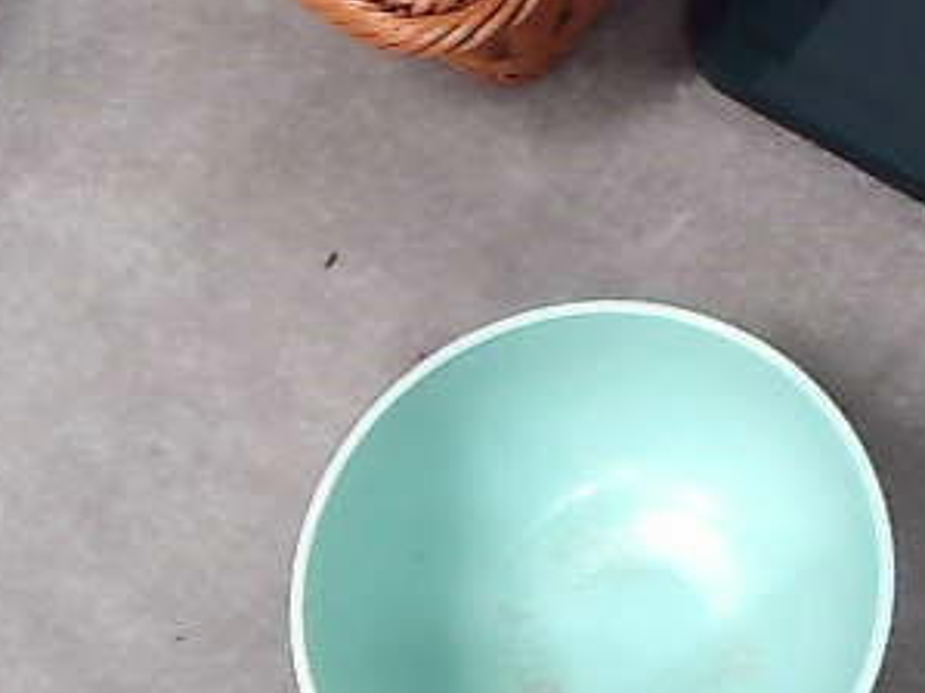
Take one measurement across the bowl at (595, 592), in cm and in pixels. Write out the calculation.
Real size ~ 12.0 cm
Edge pixels: (308, 521), (882, 659)
Apparent size = sqrt((882 - 308)**2 + (659 - 521)**2) = 590 px
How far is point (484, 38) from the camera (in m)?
0.325
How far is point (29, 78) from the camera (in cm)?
45.1
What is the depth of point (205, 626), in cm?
36.0
